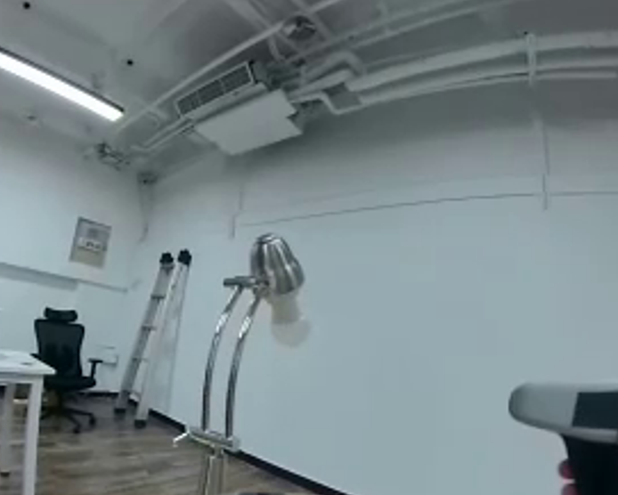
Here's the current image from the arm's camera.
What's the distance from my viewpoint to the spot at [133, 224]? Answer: About 4.47 m.
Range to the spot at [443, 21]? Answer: About 2.53 m.
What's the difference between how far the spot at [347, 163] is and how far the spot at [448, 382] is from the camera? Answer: About 0.98 m.
